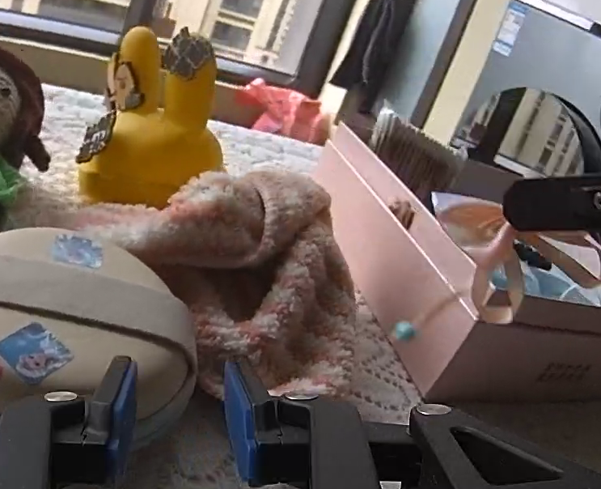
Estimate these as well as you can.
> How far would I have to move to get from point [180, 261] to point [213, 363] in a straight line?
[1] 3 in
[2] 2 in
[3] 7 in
[2] 2 in
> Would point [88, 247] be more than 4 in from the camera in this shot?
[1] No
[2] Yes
[2] Yes
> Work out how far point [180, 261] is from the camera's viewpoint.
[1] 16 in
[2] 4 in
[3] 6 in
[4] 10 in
[4] 10 in
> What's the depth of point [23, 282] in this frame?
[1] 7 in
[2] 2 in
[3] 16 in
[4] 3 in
[1] 7 in
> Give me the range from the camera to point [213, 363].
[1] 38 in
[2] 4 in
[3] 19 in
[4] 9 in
[4] 9 in
